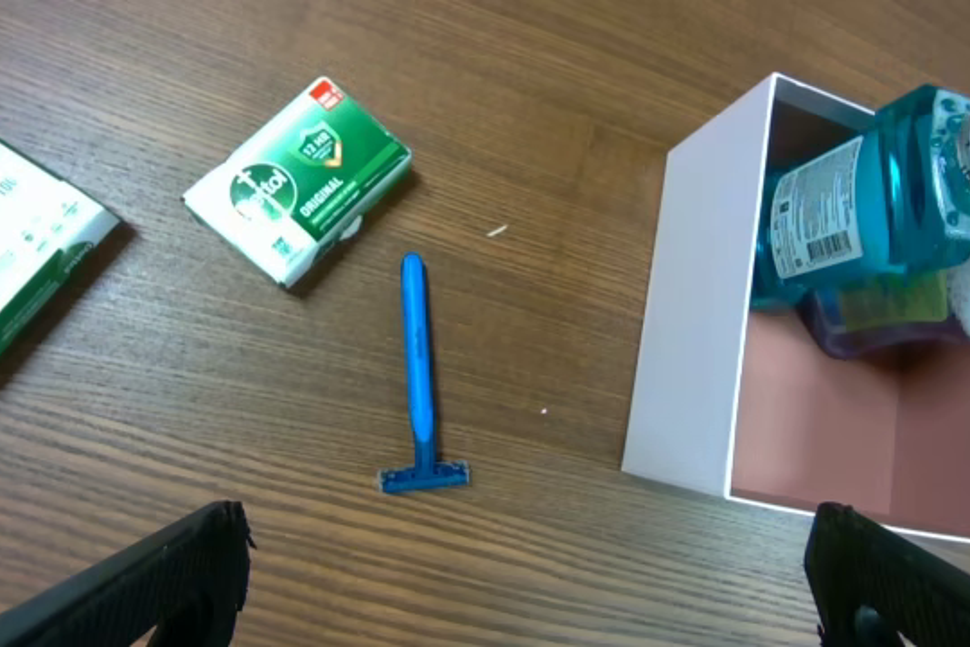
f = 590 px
Input: Relative to the hand, does the green soap box near <284, 198> fall on the left or right? Tell me briefly.
Output: The green soap box near <284, 198> is positioned to the gripper's left.
Input: Relative to the hand, does the blue razor near <432, 475> fall on the left or right? Tell me briefly.
Output: The blue razor near <432, 475> is positioned to the gripper's left.
Input: What depth does the camera see the green soap box near <284, 198> at? Roughly is fine. Tell me briefly.
Output: In camera coordinates, the green soap box near <284, 198> has a depth of 10 inches.
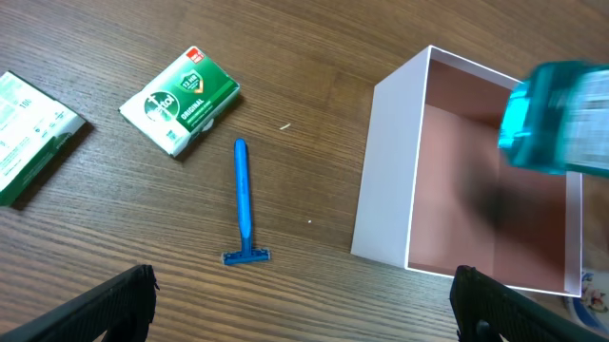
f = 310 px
Input: Relative to the hand, does the blue razor near <250, 255> fall on the left or right? Tell me briefly.
Output: The blue razor near <250, 255> is positioned to the gripper's left.
Input: Relative to the hand, does the green soap box near <39, 123> fall on the left or right? Tell me briefly.
Output: The green soap box near <39, 123> is positioned to the gripper's left.
Input: What depth does the camera see the blue mouthwash bottle near <555, 124> at? Roughly is fine. Tell me briefly.
Output: In camera coordinates, the blue mouthwash bottle near <555, 124> has a depth of 7 inches.
